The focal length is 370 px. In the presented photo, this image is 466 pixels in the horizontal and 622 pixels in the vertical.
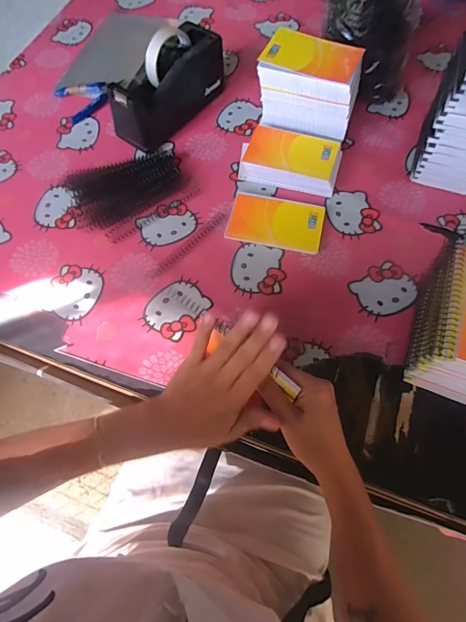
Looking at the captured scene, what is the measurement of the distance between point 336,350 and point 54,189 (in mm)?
487

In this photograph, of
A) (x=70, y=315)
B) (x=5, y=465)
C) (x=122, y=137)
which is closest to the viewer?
(x=5, y=465)

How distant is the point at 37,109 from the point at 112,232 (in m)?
0.331

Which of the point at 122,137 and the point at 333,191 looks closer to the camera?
the point at 333,191

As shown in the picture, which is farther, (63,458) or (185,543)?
(185,543)

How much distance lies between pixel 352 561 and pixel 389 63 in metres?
0.680

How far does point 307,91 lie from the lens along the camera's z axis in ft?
1.723

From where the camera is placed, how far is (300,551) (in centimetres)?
51.7

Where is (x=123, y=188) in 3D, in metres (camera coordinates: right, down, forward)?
(-0.165, -0.184, 0.554)

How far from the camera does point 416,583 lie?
107.6cm

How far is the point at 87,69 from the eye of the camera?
27.75 inches

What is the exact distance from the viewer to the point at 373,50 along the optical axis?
0.549 metres

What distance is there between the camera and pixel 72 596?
22.2cm

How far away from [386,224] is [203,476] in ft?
1.484

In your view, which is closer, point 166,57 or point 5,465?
point 5,465

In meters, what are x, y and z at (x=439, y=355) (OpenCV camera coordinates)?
(0.194, 0.042, 0.346)

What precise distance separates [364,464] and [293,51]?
0.555 metres

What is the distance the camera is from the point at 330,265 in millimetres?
510

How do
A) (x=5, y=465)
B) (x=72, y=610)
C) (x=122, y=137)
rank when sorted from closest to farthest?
1. (x=72, y=610)
2. (x=5, y=465)
3. (x=122, y=137)

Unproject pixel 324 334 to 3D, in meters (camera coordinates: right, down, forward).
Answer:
(0.116, 0.029, 0.468)

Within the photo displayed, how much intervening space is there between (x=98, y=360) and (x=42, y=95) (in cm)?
53.7

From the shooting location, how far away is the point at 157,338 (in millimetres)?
470

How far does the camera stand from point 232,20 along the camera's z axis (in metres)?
0.767
